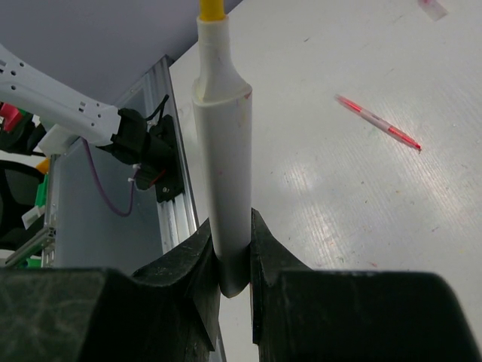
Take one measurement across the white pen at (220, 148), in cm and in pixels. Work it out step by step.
True size ≈ 1.3 cm
Edge pixels: (200, 148), (251, 148)
Apparent size = 251 - 200 = 51 px
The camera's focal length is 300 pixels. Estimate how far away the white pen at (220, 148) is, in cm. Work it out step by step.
Depth = focal length * true size / apparent size = 300 * 1.3 / 51 = 7.6 cm
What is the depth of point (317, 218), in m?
0.409
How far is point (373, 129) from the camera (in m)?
0.398
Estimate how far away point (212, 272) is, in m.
0.100
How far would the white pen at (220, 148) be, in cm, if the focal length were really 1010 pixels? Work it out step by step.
Depth = focal length * true size / apparent size = 1010 * 1.3 / 51 = 25.7 cm
